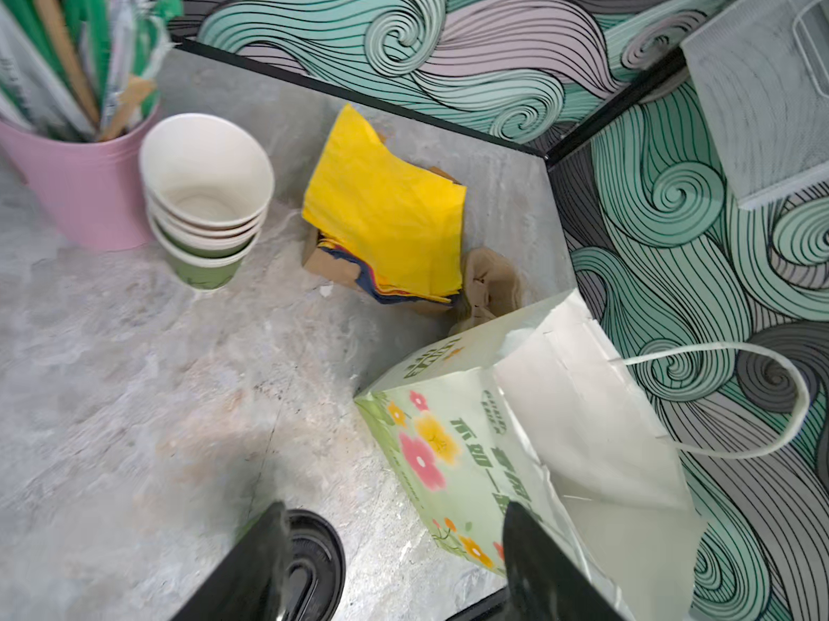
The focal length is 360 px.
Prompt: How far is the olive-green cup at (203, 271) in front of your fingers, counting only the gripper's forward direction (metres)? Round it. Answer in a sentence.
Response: The approach-axis offset between the TCP and the olive-green cup at (203, 271) is 0.25m.

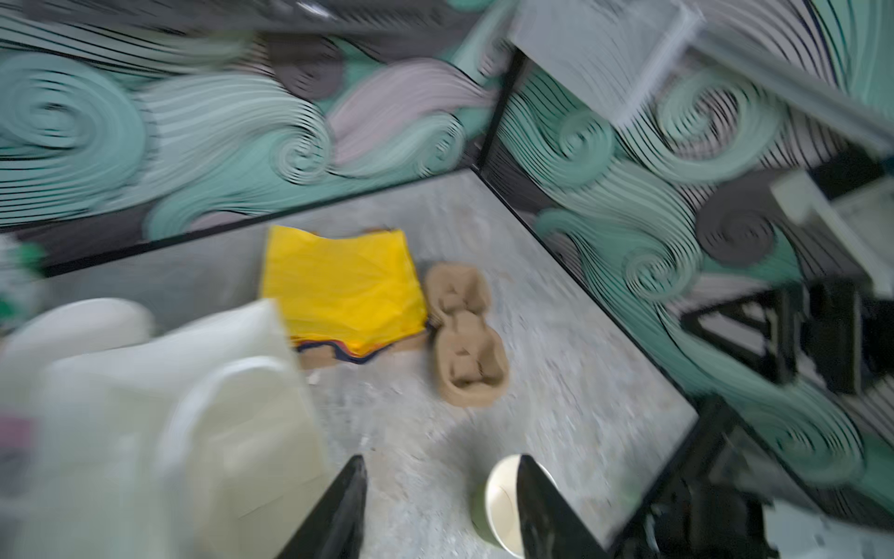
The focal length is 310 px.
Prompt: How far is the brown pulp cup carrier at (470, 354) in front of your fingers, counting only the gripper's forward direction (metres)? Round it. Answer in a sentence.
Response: The approach-axis offset between the TCP and the brown pulp cup carrier at (470, 354) is 0.33m.

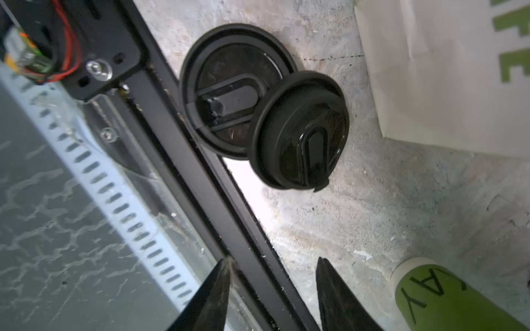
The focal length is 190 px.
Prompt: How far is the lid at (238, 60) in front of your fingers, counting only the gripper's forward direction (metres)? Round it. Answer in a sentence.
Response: The approach-axis offset between the TCP and the lid at (238, 60) is 0.08m.

